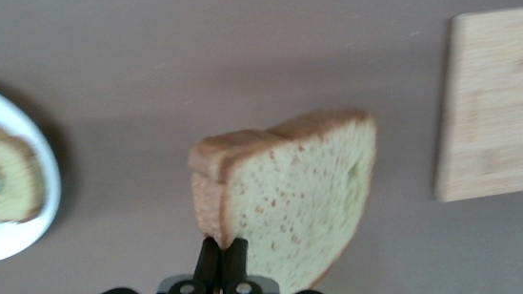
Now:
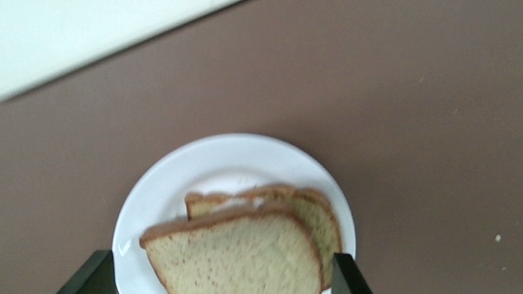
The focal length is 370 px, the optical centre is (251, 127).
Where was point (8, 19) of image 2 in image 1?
out of view
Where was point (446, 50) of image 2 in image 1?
[186, 45]
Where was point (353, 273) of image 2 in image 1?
on the gripper
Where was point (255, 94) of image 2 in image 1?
out of view
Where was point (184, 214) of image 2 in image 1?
out of view
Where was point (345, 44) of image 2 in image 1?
[84, 14]
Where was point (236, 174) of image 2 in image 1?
out of view
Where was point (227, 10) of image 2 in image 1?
out of view
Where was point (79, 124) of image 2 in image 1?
out of view
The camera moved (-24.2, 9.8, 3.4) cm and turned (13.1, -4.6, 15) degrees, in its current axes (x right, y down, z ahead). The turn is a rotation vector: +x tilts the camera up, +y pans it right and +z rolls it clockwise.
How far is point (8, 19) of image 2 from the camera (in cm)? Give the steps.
Same point in image 1: out of view, so can't triangulate
Depth by eye ≈ 32.7 cm
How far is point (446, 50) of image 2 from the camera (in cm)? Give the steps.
Same point in image 1: (186, 45)
Lens distortion: small
With the camera's turn undone = (186, 45) rotated by (-13.1, 4.6, -15) degrees = (209, 146)
Disparity in x = 209 − 446 = -237 px
Pixels from centre = 209 − 251 = -42 px
Depth = (focal length × move right − pixels from centre × move ahead) / disparity = (370 × (-24.2) − (-42) × 3.4) / (-237) = (-8954 − (-142.8)) / (-237) = -8811.2 / (-237) = 37.2 cm
